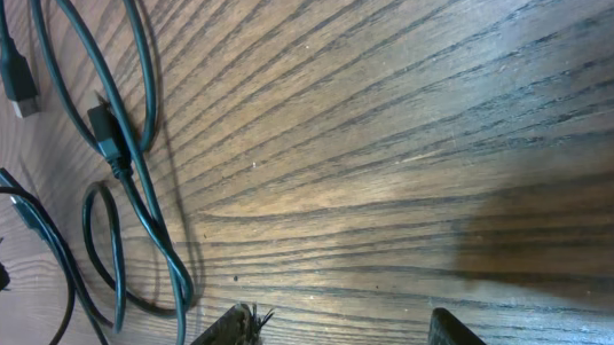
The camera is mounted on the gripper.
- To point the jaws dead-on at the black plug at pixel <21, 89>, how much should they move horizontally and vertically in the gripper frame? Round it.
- Shift 0.20 m to the left and 0.03 m up.
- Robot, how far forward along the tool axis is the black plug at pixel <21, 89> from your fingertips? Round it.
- Roughly 0.16 m ahead of the tips.
